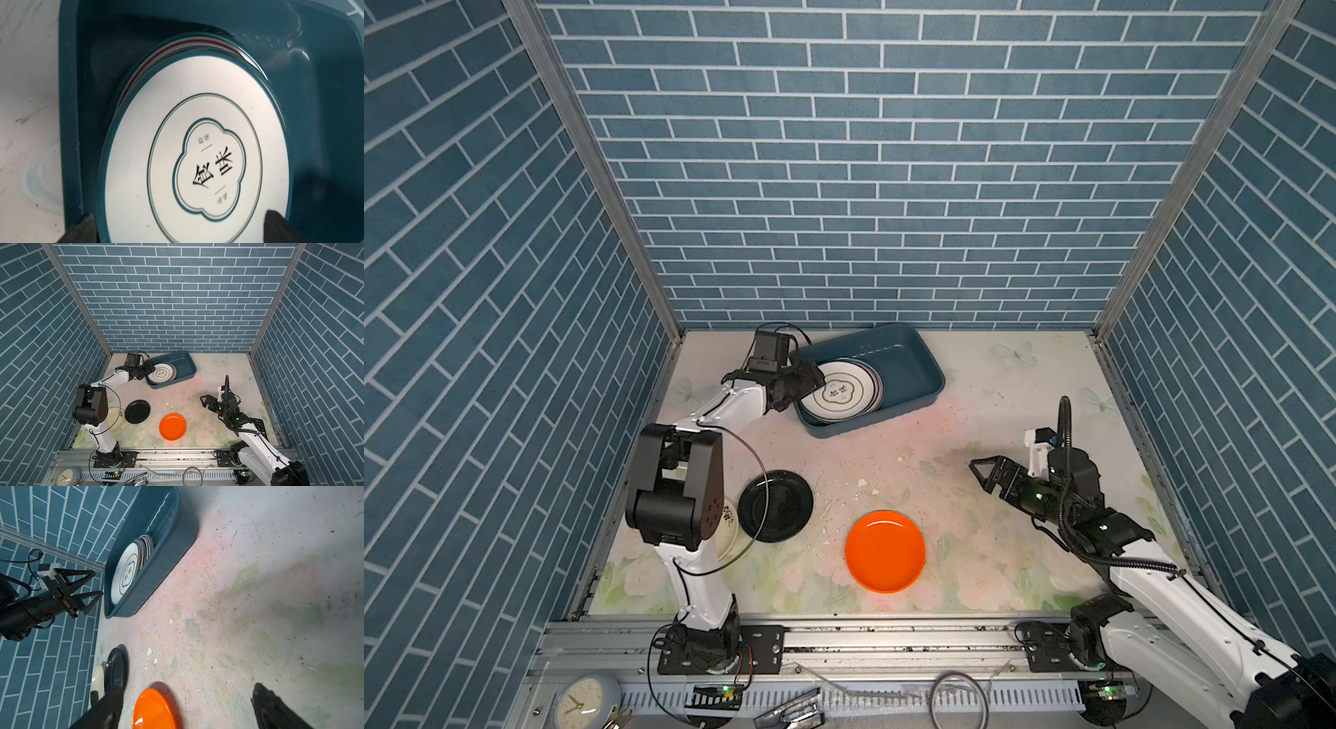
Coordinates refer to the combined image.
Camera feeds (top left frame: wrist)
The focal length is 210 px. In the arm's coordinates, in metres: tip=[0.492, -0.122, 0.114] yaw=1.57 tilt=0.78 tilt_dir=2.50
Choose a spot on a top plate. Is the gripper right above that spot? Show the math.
Top plate: pixel (198, 169)
Going straight down, the gripper lands at: (133, 191)
Gap right in the image ~ 0.055 m
Gap up in the image ~ 0.007 m
Image right, in the arm's axes = (cos(yaw), sin(yaw)) = (cos(1.57), sin(1.57)) = (0.001, 1.000)
Image up, in the arm's axes = (-sin(yaw), cos(yaw)) = (-1.000, 0.001)
Move = gap right * image right + gap up * image up = 0.055 * (0.001, 1.000) + 0.007 * (-1.000, 0.001) = (-0.007, 0.055) m
Goal = tip + move = (0.492, -0.122) + (-0.007, 0.055) = (0.485, -0.067) m
Distance to move = sqrt((-0.007)**2 + 0.055**2) = 0.055 m
Lined up (within 0.02 m)? 0.055 >= 0.02, so no
